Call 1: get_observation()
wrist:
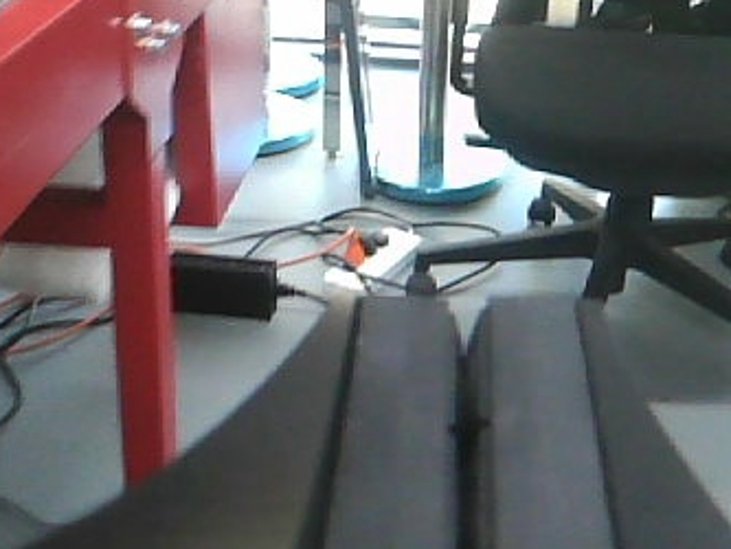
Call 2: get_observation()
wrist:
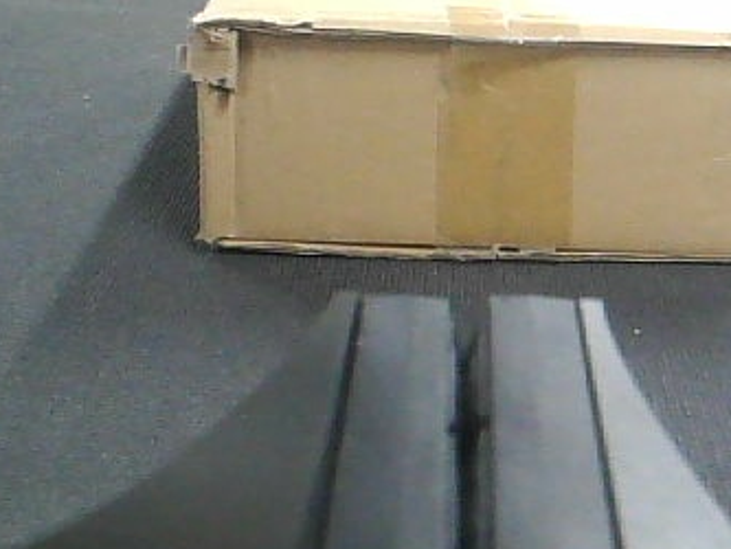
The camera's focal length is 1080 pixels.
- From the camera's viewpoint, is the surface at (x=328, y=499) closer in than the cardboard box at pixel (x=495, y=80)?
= Yes
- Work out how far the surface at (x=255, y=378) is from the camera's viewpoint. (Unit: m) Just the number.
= 0.33
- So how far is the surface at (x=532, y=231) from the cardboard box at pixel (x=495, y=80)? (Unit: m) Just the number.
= 0.06
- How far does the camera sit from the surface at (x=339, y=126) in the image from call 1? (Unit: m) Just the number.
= 2.31
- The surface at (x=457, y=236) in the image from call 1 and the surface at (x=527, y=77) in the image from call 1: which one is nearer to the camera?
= surface at (x=527, y=77) in the image from call 1
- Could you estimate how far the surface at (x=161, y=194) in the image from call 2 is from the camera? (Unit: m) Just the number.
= 0.46
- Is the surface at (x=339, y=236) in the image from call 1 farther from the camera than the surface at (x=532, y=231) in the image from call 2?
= Yes
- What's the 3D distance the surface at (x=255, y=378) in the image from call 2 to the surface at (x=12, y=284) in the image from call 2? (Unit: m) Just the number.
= 0.11
